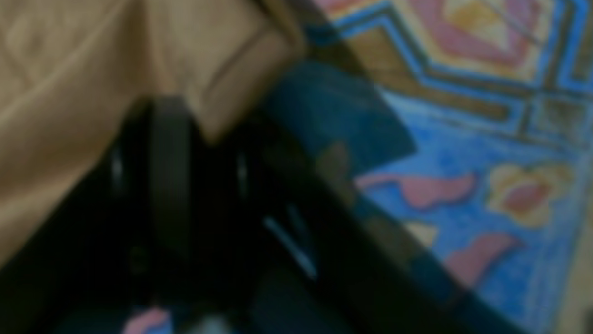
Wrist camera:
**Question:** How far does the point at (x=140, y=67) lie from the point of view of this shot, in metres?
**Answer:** 0.131

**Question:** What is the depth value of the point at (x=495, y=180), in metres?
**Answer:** 0.119

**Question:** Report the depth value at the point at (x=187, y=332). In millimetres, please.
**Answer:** 107

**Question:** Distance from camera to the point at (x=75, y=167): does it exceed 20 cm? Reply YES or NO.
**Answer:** NO

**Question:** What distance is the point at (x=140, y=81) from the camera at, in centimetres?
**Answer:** 13.1

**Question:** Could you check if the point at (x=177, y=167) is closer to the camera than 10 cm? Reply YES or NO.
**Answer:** YES

